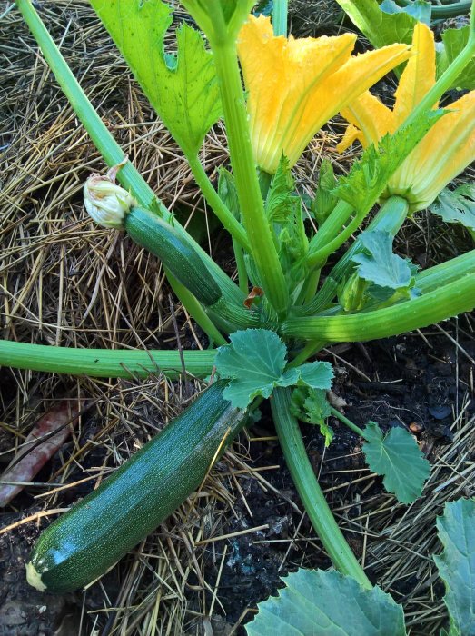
**Which sits closer to the camera, the point at (193, 139) or the point at (149, 304), in this frame?**
Going with the point at (193, 139).

**How do the green leaf at (326, 609) and the dark green zucchini at (133, 497) compare, which is closer to the camera?**
The green leaf is closest.

**depth check: the green stem at (249, 178) vs the point at (67, 457), which is farther**
The point at (67, 457) is farther.

**what is the distance from camera to the point at (69, 281) minus the distance to the yellow flower at (301, 84)
In cm, please.**
About 17.3 cm further away.

